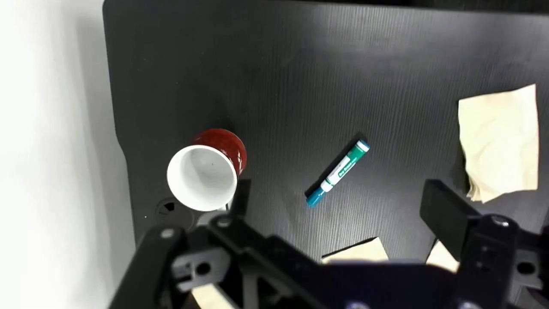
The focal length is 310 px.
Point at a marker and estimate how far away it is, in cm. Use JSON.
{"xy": [361, 147], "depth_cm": 46.1}
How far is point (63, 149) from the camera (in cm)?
52.3
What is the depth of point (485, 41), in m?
0.418
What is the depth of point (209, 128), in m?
0.481
